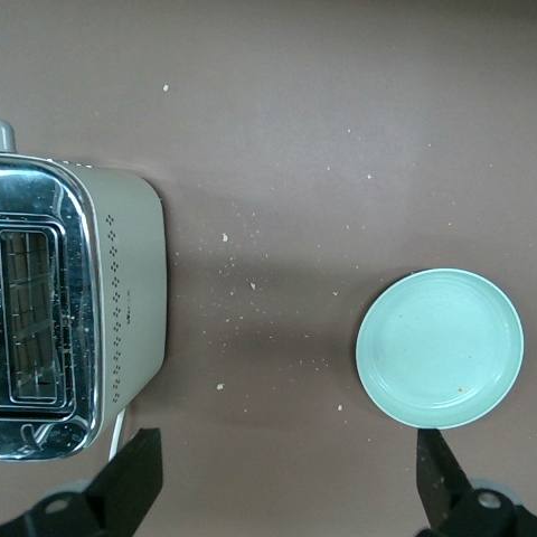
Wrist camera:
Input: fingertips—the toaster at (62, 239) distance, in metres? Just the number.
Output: 0.258
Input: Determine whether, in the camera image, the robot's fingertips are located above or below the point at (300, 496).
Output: above
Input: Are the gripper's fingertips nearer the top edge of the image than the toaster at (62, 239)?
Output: no
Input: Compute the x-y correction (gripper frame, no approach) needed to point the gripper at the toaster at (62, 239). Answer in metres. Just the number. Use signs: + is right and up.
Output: [-0.183, 0.073]
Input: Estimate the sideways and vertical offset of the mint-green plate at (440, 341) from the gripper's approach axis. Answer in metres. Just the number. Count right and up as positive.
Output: [0.158, -0.053]
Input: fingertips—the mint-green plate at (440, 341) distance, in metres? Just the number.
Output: 0.395
